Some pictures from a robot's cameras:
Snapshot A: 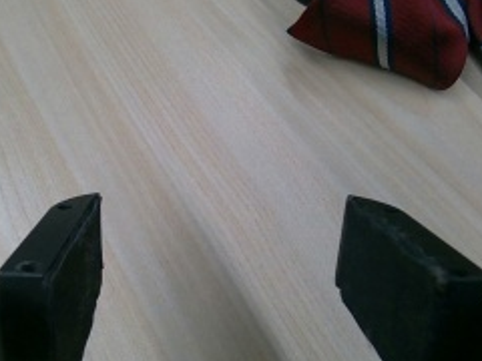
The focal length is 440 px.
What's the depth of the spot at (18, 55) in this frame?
approximately 0.186 meters
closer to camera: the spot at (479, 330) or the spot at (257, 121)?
the spot at (479, 330)
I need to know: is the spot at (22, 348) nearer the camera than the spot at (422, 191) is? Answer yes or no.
yes
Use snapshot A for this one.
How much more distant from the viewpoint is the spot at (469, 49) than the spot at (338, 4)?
approximately 0.031 meters
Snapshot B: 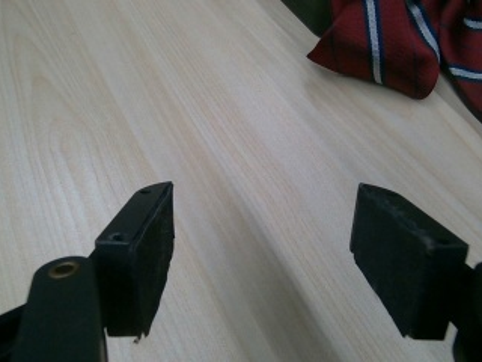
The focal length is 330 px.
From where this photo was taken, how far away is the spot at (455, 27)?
approximately 0.179 meters
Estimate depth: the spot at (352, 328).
approximately 0.140 meters
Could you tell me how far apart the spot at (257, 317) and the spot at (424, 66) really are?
approximately 0.148 meters
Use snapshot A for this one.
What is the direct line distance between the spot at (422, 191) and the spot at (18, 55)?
approximately 0.177 meters
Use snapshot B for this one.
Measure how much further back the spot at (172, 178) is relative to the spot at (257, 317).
approximately 0.027 meters
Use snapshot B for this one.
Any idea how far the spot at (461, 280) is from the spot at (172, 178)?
approximately 0.132 meters
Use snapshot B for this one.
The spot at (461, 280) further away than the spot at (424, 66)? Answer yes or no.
no
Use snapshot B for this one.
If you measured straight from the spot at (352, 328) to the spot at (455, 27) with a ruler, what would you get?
approximately 0.165 meters
